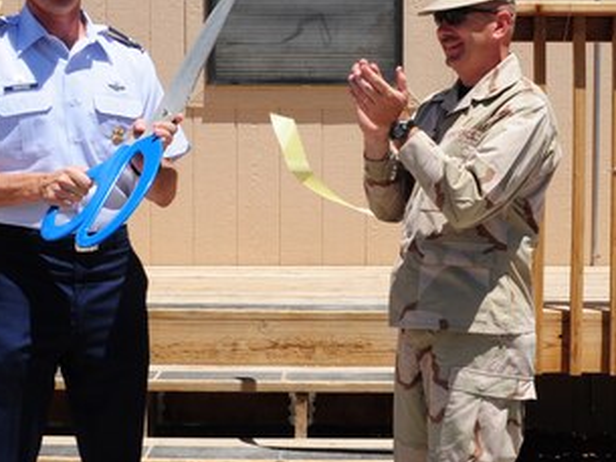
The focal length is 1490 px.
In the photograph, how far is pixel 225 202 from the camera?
273 inches

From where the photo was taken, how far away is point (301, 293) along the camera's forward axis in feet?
19.3

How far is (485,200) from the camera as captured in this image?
12.4ft

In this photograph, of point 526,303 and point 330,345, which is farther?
point 330,345

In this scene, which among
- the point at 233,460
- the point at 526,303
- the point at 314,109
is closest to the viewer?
the point at 526,303

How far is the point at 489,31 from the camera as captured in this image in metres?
3.97

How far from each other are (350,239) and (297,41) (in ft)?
3.12

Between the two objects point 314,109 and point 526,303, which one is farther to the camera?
point 314,109

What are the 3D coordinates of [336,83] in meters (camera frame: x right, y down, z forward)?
(0.13, -0.68, 6.93)

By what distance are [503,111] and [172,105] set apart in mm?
863

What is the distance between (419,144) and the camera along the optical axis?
147 inches

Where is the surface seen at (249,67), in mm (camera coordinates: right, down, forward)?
(-270, -757, 6927)

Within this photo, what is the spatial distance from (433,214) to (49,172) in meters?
1.01

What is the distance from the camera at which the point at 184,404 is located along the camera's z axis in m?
6.59

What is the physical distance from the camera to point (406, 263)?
4.04 metres

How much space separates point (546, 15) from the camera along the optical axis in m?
5.34

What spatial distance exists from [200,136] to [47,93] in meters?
3.11

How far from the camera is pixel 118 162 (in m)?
3.69

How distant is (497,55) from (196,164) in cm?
308

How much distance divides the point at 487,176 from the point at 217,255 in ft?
10.9

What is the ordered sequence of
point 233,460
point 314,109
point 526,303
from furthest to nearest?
1. point 314,109
2. point 233,460
3. point 526,303

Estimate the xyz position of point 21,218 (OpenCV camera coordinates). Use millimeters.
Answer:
(-733, -31, 3827)
